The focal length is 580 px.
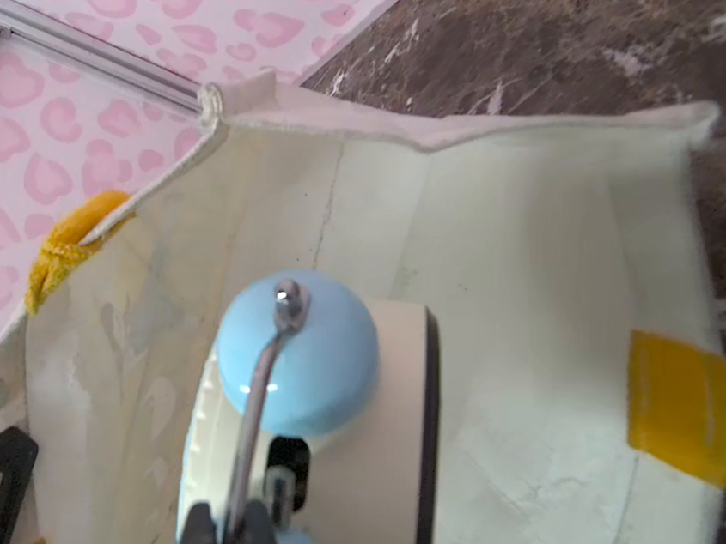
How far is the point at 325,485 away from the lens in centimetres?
10.5

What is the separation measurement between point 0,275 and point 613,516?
2.144 ft

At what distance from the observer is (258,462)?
10.2cm

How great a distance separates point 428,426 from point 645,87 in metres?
0.26

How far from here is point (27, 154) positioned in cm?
65.5

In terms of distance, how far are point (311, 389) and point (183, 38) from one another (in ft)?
2.26

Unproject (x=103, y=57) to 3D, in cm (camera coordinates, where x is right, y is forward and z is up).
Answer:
(-34.7, 70.0, 27.1)

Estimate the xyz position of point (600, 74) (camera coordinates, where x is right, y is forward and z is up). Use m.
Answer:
(0.120, 0.338, 0.100)

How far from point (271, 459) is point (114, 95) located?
2.476ft

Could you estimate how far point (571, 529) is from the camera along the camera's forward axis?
0.26 meters

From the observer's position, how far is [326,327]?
4.14 inches

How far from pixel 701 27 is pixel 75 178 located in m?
0.66

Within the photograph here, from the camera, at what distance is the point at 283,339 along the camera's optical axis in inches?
4.01

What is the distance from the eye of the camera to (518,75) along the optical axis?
1.267ft

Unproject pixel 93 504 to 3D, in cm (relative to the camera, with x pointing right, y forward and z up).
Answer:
(-11.5, 23.6, -9.3)

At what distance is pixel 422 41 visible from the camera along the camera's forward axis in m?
0.48

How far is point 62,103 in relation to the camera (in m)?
0.69

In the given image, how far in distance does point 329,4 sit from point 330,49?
4.5 centimetres
